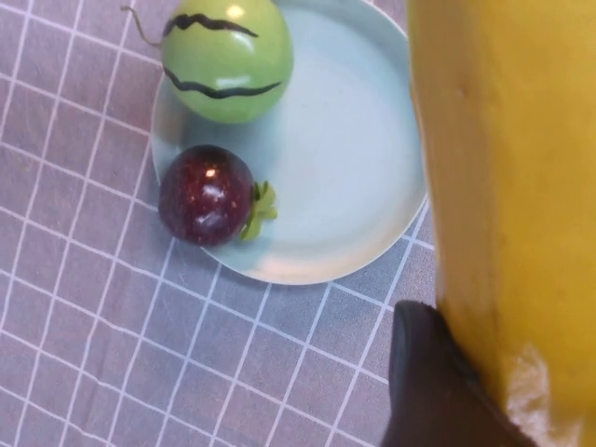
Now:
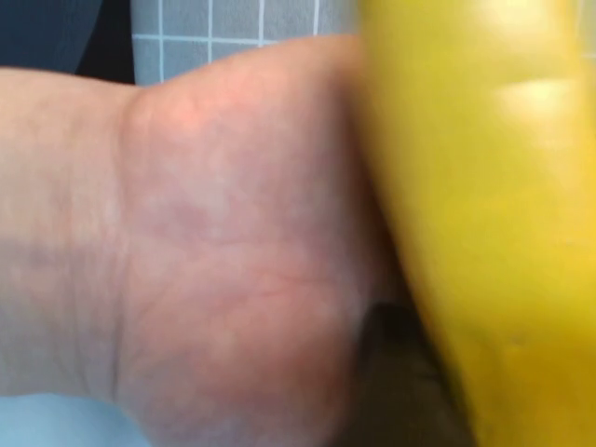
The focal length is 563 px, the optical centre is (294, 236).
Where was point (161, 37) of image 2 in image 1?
out of view
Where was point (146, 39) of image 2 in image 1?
out of view
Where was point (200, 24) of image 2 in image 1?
out of view
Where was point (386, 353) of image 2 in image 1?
on the gripper
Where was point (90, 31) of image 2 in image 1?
out of view
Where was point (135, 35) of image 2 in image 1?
out of view
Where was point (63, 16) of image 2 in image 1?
out of view
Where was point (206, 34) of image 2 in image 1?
out of view
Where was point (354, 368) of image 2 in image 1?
on the gripper
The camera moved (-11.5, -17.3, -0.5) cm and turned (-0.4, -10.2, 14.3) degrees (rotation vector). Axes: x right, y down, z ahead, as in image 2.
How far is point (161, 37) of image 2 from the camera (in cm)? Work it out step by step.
In image 1: out of view, so can't triangulate
Depth ≈ 42.1 cm
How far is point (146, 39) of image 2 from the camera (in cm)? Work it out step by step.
In image 1: out of view, so can't triangulate
Depth ≈ 42.5 cm
